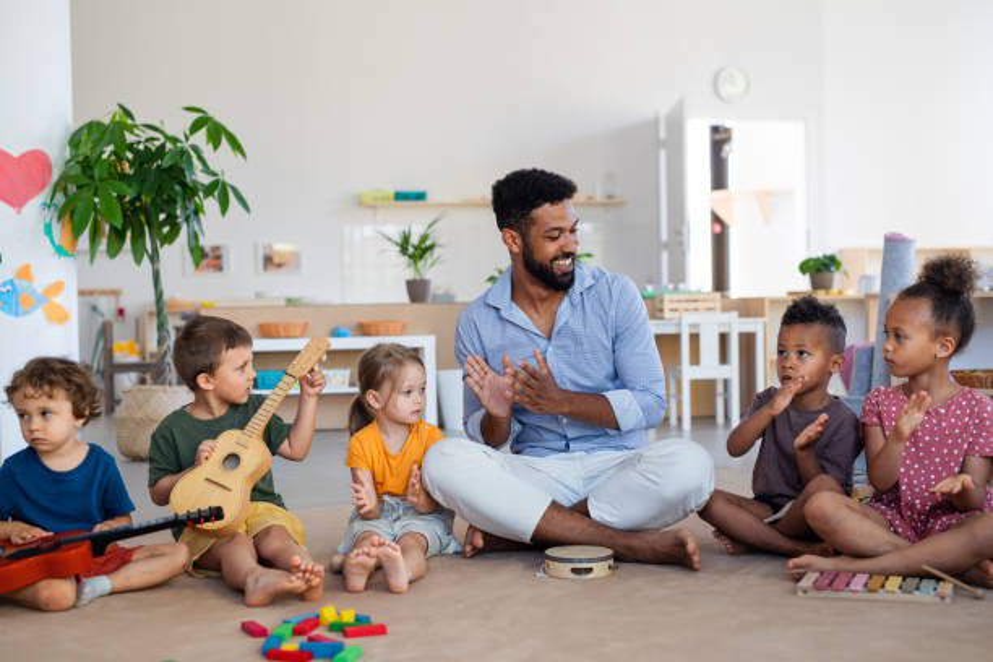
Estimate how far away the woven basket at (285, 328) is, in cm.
544.1
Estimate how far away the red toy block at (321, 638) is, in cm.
169.7
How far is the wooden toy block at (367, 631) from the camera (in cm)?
174.8
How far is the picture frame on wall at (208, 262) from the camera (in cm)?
807.0
